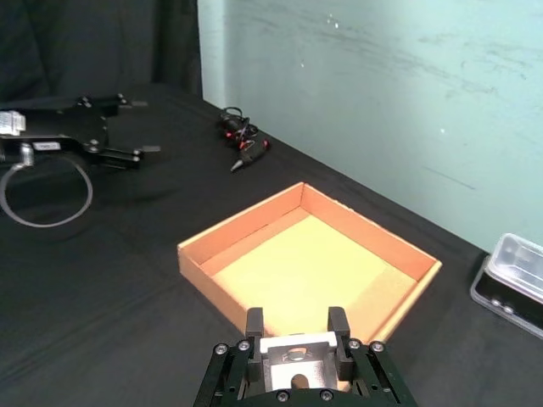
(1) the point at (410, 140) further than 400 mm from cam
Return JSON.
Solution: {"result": true}
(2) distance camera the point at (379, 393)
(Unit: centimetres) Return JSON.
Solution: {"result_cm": 11}
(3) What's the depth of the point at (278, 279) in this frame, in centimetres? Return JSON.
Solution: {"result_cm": 37}
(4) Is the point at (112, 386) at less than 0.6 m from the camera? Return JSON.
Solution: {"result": true}
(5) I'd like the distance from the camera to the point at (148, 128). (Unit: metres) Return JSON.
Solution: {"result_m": 0.63}
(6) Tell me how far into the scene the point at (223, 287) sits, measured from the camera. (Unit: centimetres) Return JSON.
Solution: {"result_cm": 30}
